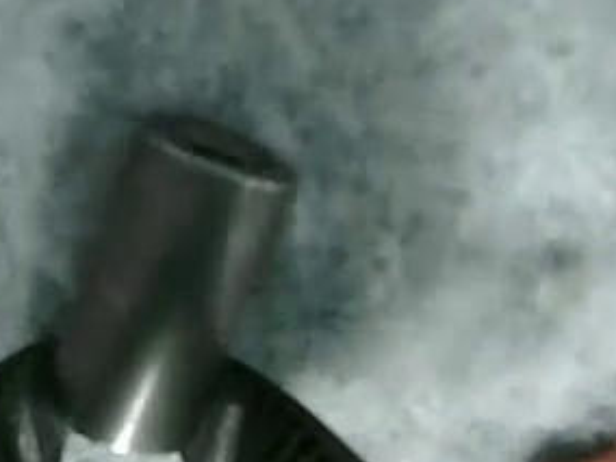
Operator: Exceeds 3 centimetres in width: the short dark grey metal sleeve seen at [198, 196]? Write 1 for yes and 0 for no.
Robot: 0
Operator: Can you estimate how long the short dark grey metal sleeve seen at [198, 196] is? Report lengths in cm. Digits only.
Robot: 3.6
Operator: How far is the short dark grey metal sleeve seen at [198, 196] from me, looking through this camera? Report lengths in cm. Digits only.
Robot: 9.5
